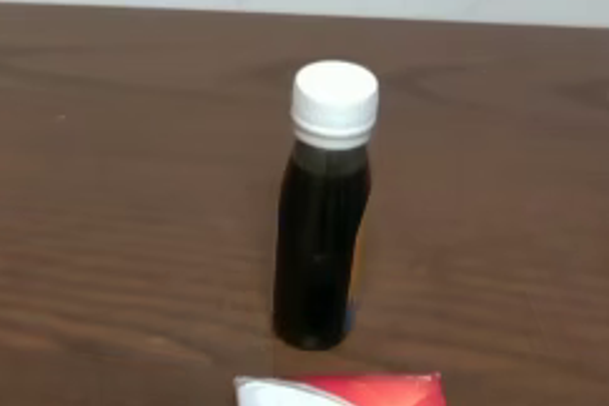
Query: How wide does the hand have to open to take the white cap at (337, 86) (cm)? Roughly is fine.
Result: 3
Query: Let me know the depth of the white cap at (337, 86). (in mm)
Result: 280
